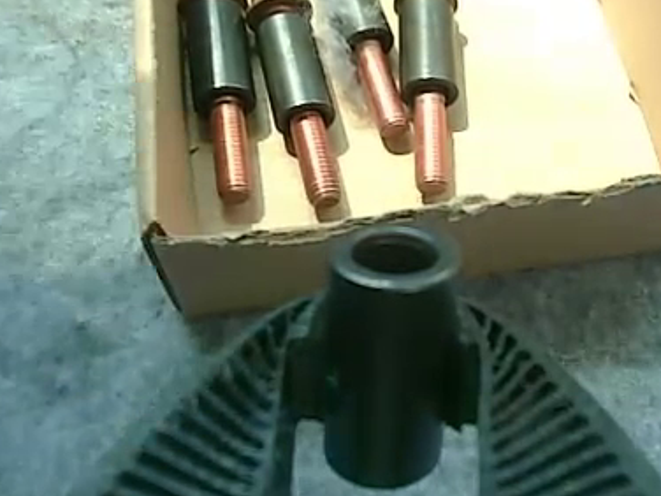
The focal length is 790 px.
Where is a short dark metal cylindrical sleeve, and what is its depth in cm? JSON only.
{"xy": [211, 13], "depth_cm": 23.7}
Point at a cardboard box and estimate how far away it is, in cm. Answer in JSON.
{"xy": [614, 127], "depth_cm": 25.5}
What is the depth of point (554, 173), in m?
0.244
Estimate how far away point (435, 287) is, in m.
0.102
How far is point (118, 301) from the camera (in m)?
0.207
